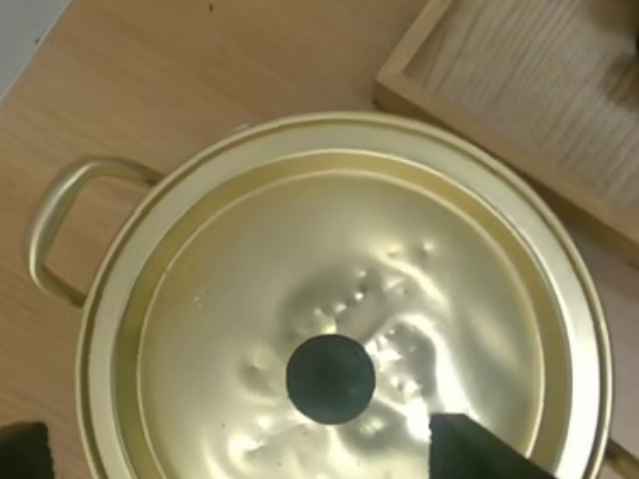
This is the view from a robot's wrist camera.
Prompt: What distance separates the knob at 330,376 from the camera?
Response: Estimated at 18.1 cm.

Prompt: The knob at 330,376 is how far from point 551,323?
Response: Approximately 7.6 cm.

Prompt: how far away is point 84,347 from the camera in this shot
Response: 21.3 cm, roughly.

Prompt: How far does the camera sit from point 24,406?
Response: That's 28.5 cm.

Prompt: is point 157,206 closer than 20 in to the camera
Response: Yes.

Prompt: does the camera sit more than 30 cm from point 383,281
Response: No.

